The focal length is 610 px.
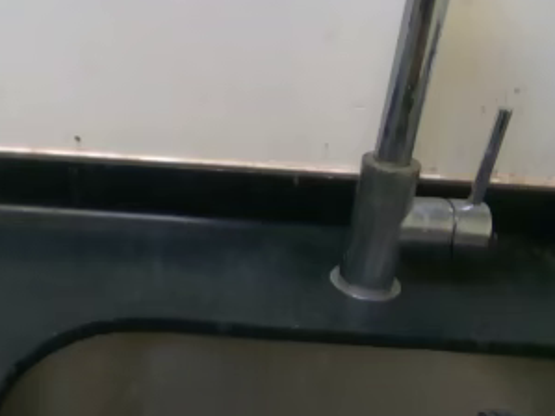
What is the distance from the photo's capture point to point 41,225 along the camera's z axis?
46.2 cm

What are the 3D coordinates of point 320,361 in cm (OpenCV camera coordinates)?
(2.6, 9.9, 40.3)

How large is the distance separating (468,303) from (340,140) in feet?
0.509

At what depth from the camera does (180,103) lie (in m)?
0.474

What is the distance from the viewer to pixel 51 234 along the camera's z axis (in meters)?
0.449

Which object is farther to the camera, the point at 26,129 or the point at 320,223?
the point at 320,223

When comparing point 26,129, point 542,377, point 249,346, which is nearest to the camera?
point 249,346

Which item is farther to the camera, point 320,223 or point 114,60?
point 320,223

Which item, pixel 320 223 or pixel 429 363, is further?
pixel 320 223

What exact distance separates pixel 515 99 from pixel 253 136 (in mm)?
202

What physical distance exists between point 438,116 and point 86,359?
12.83 inches

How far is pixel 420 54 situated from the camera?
1.229ft

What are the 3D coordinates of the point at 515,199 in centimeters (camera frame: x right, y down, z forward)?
(18.7, -0.7, 53.0)

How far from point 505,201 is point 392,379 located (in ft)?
0.646

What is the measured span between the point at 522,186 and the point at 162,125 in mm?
293

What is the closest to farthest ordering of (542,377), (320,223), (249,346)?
(249,346) < (542,377) < (320,223)

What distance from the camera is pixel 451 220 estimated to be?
0.427 m

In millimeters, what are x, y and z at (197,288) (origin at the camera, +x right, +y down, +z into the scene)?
(-55, 55, 413)

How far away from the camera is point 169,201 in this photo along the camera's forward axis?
49.3 cm

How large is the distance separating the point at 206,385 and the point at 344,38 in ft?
0.888

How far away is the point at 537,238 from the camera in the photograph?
546 mm

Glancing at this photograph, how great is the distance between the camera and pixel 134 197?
488mm

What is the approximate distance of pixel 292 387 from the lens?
41.0cm
